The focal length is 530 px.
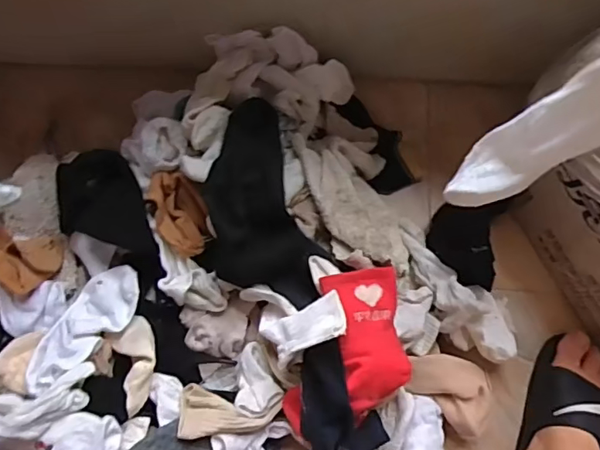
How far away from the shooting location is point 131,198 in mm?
609

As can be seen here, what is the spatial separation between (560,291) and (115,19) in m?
0.760

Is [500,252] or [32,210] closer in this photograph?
[32,210]

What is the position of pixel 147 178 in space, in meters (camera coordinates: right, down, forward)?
(-0.182, -0.055, 0.622)

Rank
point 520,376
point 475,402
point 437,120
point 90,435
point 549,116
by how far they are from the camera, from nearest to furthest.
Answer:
1. point 549,116
2. point 90,435
3. point 475,402
4. point 520,376
5. point 437,120

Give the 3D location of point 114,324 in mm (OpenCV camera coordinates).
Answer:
(-204, 109, 571)

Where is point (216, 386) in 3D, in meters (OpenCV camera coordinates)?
(-0.100, 0.193, 0.626)

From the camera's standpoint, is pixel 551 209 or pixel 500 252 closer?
pixel 551 209

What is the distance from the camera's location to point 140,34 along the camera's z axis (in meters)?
0.856

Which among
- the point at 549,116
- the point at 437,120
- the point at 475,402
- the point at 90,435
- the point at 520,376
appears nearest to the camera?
the point at 549,116

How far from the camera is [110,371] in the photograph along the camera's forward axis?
0.577 m

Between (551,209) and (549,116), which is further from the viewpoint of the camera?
(551,209)

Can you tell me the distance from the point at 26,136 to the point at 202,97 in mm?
278

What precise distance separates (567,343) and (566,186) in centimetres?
19.0

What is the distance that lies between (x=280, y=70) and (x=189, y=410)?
41.2 cm

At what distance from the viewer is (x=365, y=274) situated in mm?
562

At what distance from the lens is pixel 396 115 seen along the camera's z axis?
73.6 cm

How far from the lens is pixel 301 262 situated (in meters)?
0.574

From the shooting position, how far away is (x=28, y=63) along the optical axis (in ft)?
2.395

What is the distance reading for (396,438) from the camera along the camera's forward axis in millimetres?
569

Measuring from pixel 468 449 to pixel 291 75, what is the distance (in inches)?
19.38

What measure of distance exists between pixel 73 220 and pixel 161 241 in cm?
10.5

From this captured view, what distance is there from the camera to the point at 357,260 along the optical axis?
575 mm
